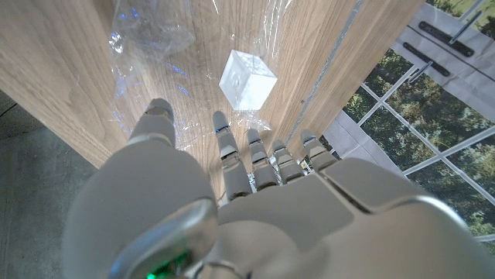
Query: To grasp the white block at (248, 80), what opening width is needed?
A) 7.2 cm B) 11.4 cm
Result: A
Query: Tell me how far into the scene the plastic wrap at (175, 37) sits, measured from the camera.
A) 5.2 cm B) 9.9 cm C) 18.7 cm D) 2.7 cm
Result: C
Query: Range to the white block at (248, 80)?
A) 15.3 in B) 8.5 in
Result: B
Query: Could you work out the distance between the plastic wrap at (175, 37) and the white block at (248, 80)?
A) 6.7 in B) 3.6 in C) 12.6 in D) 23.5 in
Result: B
